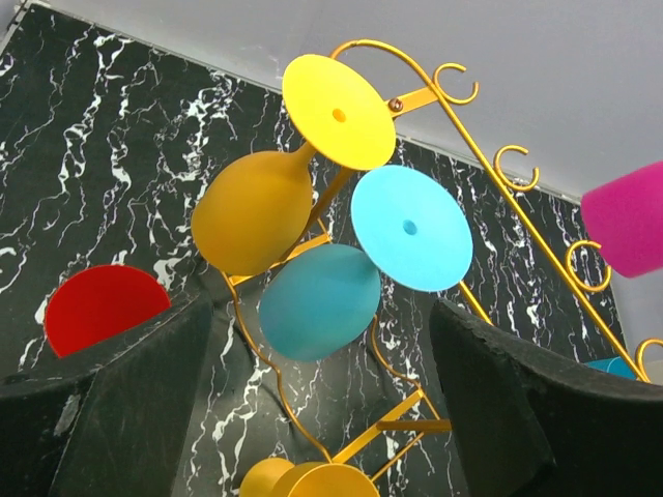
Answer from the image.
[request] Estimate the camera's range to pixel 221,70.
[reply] Looks like 64.1 cm.
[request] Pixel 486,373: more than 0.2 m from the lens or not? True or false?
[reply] False.
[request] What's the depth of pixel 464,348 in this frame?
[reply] It's about 11.1 cm away.
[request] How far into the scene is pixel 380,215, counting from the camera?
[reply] Approximately 21.0 cm.
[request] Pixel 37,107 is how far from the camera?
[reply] That's 50.2 cm.
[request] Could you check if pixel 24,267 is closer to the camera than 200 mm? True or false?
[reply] False.
